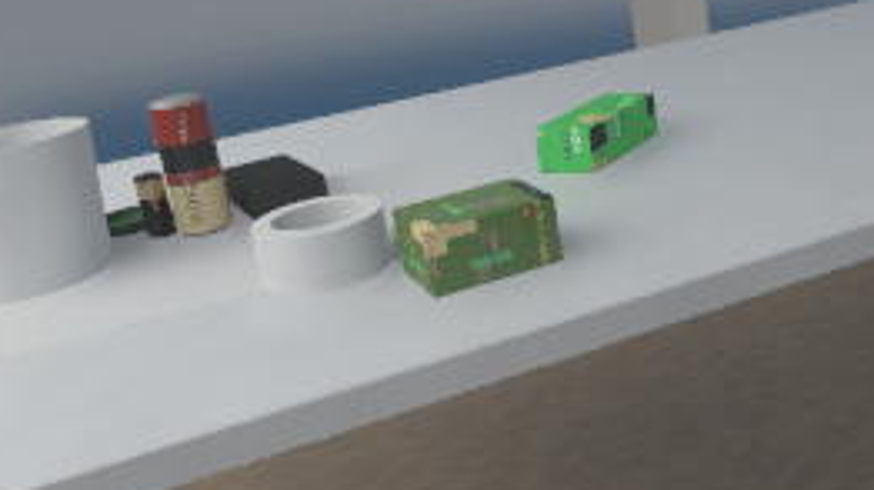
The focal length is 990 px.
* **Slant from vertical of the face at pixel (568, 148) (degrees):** 0°
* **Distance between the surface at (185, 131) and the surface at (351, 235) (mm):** 270 millimetres
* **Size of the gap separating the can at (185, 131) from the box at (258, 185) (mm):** 16 millimetres
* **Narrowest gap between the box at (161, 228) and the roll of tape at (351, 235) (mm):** 200 millimetres
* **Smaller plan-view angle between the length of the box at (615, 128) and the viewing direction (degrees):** 40°
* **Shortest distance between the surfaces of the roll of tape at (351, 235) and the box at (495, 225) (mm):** 19 millimetres
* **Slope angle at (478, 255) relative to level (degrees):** 90°
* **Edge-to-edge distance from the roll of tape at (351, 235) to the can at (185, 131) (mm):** 155 millimetres
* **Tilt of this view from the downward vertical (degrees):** 72°
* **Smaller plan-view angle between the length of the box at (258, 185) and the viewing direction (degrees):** 21°
